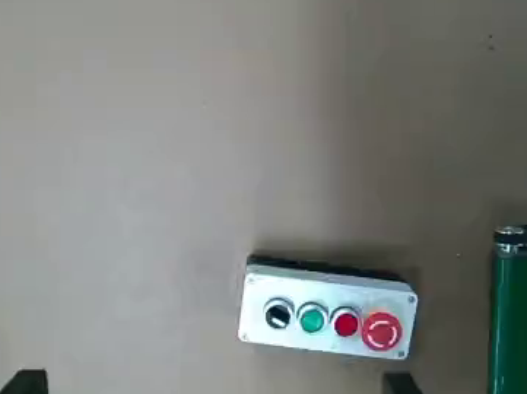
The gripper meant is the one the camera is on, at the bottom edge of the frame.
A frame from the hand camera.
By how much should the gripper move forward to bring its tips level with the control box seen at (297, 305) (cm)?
About 39.0cm along the axis.

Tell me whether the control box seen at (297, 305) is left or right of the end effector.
The control box seen at (297, 305)? right.

